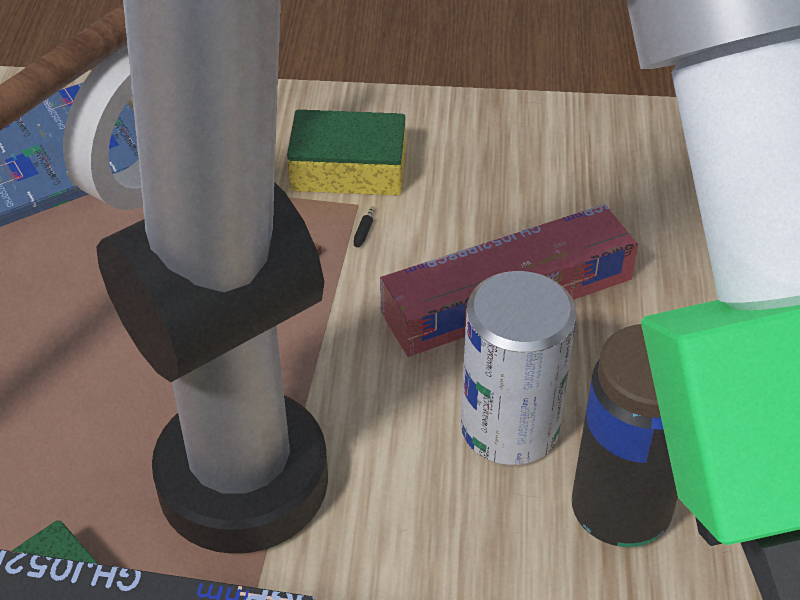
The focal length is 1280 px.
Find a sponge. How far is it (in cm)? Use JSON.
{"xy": [347, 152], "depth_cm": 99.5}
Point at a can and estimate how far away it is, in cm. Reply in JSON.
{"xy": [516, 366], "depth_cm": 76.3}
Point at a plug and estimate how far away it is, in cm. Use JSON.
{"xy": [363, 228], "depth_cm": 98.0}
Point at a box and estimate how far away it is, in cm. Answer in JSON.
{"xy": [546, 249], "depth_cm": 92.3}
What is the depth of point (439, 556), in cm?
79.5
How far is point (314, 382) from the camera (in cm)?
88.9
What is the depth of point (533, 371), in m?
0.767
